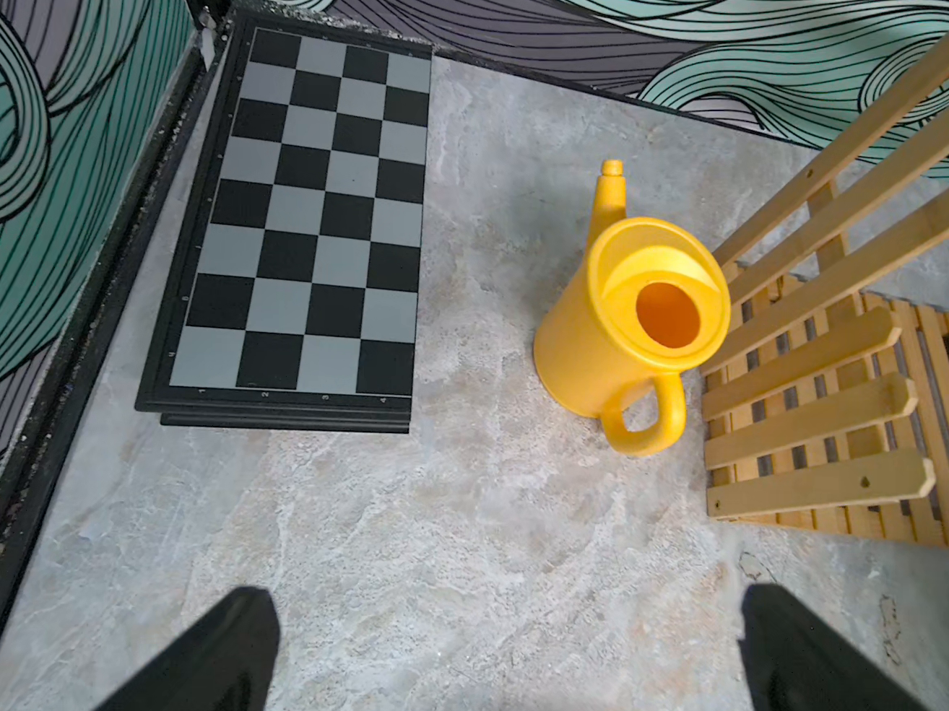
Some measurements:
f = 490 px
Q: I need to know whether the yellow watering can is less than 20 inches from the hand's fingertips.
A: yep
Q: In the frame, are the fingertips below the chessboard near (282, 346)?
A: yep
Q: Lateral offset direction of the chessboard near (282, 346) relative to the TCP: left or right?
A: left
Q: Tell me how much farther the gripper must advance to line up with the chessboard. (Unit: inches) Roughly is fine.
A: 8 inches
